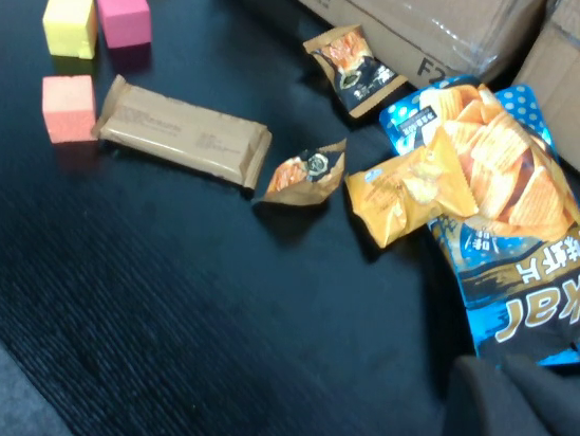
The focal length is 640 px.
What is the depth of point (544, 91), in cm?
51.9
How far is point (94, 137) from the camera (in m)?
0.51
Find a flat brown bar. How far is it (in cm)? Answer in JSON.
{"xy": [184, 133], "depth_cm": 49.8}
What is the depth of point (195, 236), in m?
0.47
